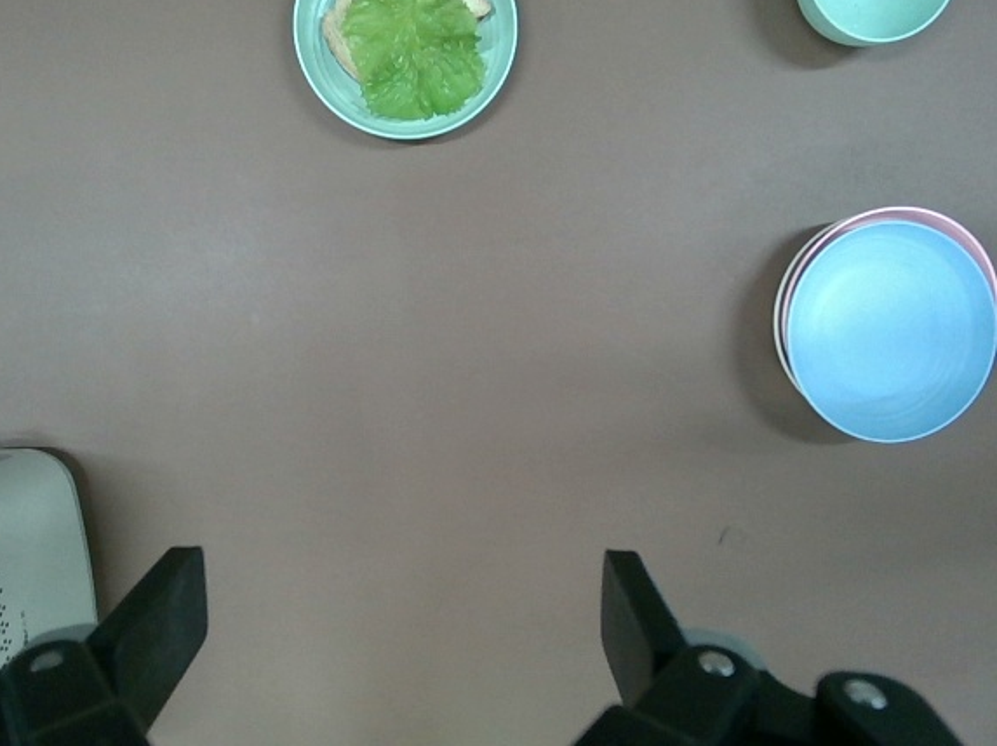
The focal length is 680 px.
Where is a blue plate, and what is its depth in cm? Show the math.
Location: (889, 319)
Opposite edges: (892, 221), (892, 440)
Span in pixels = 440 - 221 = 219 px
Actual span ≈ 20.3 cm
Distance = focal length × actual span / span in pixels = 680 × 20.3 / 219 = 63.0 cm
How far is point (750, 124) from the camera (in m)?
0.626
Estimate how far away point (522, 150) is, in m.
0.622
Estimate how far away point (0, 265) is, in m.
0.615
